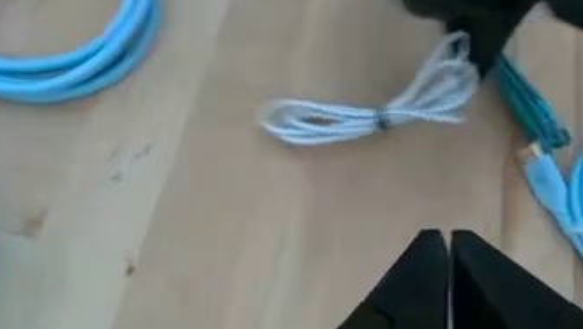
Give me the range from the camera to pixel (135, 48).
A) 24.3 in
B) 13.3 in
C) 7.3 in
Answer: B
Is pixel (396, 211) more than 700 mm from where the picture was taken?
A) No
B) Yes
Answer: A
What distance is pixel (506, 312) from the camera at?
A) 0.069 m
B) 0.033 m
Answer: A
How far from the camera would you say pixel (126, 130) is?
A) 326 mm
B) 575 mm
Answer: A
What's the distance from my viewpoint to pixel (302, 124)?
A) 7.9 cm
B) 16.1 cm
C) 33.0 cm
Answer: C
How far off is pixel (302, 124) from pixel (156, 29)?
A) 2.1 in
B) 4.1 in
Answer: B
